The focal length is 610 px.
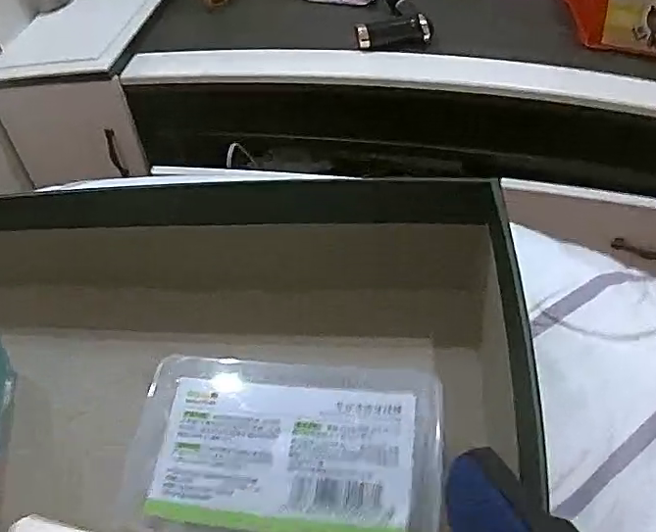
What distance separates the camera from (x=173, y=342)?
225 mm

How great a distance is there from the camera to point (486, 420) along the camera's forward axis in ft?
0.64

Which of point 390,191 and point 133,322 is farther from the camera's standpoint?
point 133,322

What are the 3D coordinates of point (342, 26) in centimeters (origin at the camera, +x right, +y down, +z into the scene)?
(4.0, -41.5, 100.2)

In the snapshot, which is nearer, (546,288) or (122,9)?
(546,288)

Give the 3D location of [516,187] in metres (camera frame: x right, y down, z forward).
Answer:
(0.307, -0.124, 0.939)

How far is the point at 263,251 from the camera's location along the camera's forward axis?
21.7 centimetres

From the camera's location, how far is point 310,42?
3.199ft

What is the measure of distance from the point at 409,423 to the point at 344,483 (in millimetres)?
25

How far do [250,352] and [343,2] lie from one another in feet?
3.27

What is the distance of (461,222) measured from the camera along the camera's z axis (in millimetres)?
204

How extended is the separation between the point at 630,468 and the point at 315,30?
952 millimetres

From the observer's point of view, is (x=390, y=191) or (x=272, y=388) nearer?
(x=272, y=388)

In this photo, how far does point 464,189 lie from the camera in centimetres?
19.8

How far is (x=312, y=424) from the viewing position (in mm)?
166

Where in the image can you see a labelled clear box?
(287,455)

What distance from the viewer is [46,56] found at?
986 millimetres

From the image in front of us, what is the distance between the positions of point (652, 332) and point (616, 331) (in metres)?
0.02
